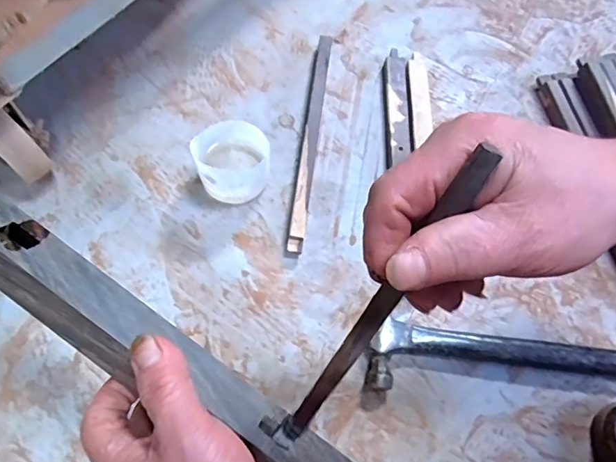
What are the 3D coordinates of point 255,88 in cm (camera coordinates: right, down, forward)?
(-8.1, -22.1, 76.4)

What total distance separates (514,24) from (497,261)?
790mm

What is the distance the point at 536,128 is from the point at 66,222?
629 mm

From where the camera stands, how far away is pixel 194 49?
2.579 feet

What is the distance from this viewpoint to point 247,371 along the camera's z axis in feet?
1.981

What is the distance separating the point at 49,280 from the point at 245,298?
382 mm

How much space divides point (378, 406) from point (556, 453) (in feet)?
0.698

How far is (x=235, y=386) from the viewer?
276mm

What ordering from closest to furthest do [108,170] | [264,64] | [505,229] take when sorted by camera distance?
[505,229] → [108,170] → [264,64]

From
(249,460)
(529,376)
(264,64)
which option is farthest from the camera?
(264,64)

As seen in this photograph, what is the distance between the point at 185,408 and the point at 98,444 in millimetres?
55

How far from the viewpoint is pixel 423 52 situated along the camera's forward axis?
79.7 centimetres

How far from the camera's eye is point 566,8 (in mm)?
851

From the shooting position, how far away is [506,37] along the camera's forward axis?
821 millimetres

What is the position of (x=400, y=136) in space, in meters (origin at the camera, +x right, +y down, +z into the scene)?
(0.134, -0.137, 0.718)

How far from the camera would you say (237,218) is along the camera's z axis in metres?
0.676

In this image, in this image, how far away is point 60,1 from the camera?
1.799 ft

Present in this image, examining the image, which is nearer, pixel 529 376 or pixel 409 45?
pixel 529 376

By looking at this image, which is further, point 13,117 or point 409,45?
point 409,45

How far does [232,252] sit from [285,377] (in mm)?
175

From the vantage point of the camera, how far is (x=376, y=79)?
2.536 feet

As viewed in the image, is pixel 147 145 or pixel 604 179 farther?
pixel 147 145

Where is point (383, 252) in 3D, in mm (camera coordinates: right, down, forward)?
(30, 9, 199)
